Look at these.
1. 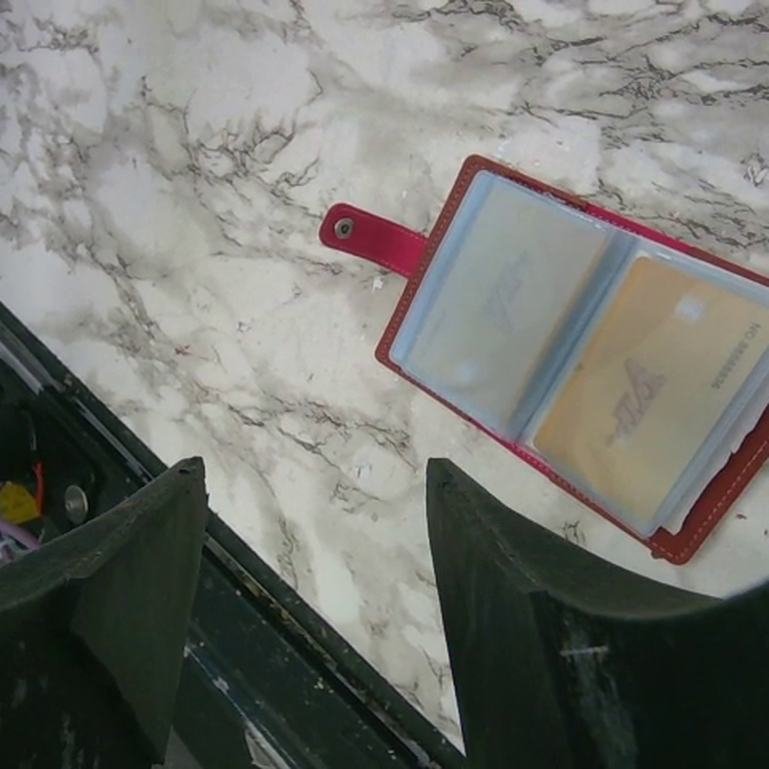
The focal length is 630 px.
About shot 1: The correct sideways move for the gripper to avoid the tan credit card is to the left.
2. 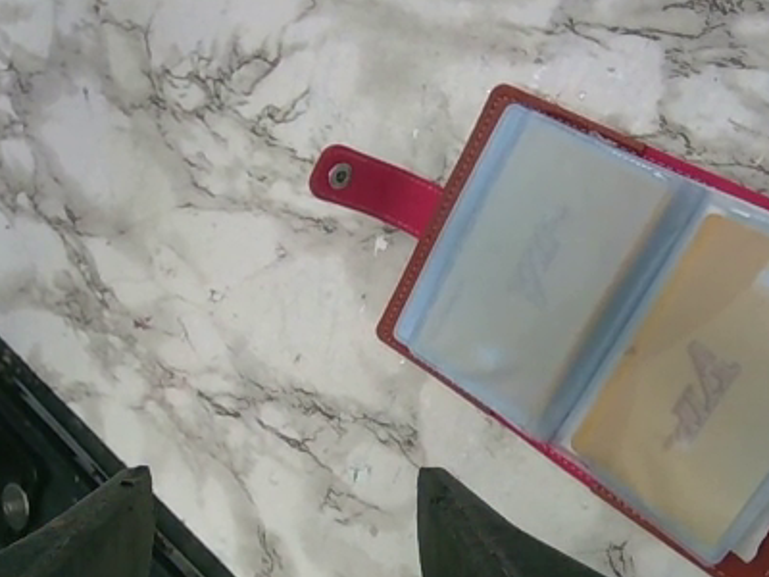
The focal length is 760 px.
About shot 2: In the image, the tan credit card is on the right.
